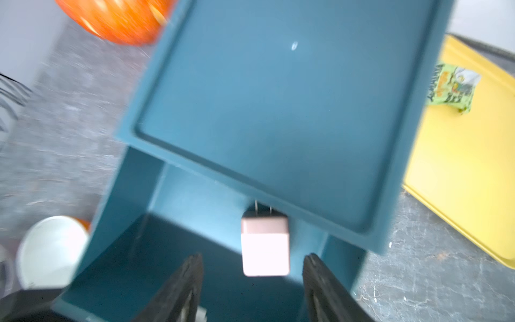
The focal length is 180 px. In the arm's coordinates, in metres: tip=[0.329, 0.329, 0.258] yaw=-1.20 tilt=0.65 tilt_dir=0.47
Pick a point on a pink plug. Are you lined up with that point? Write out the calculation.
Pink plug: pixel (265, 251)
Where the gripper would land if lowered straight down: (257, 239)
Error right in the picture ≈ 0.006 m
Error up in the picture ≈ -0.009 m
Picture right, in the arm's axes = (cos(yaw), sin(yaw)) = (cos(-1.20), sin(-1.20)) = (0.362, -0.932)
Picture up, in the arm's axes = (-sin(yaw), cos(yaw)) = (0.932, 0.362)
Move = error right × picture right + error up × picture up = 0.006 × (0.362, -0.932) + (-0.009) × (0.932, 0.362) = (-0.006, -0.009) m
Target = tip + move = (0.329, 0.329) + (-0.006, -0.009) = (0.323, 0.320) m
Length of the move = √((-0.006)² + (-0.009)²) = 0.011 m
Lined up (within 0.02 m)? 0.011 < 0.02, so yes
